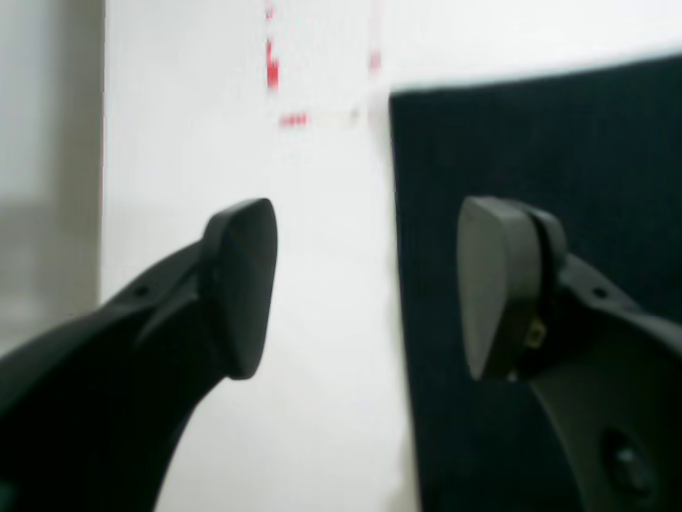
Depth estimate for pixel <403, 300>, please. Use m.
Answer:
0.267
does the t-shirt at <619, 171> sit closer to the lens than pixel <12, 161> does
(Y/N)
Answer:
Y
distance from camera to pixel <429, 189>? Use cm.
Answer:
26.2
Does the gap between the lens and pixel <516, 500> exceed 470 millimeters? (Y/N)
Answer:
N
